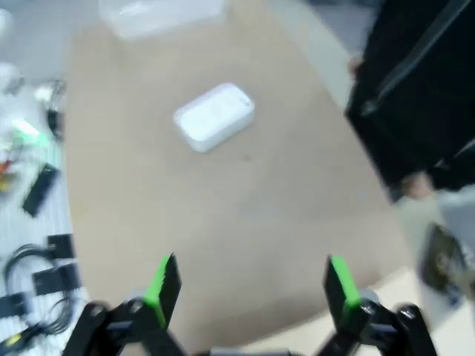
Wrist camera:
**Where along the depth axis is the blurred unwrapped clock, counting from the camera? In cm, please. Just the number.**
46.7

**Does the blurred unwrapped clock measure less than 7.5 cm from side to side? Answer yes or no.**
no

